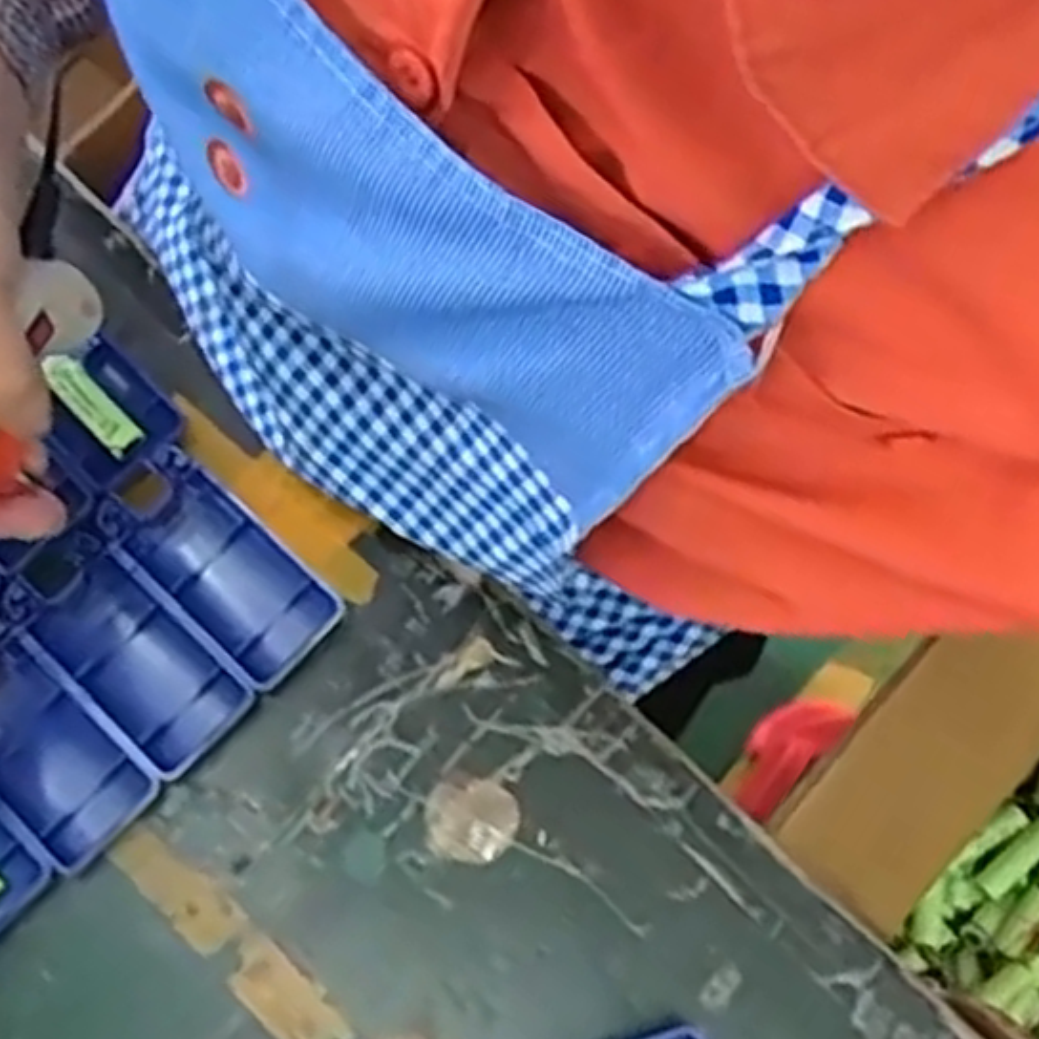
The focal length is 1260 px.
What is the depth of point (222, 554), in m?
0.452
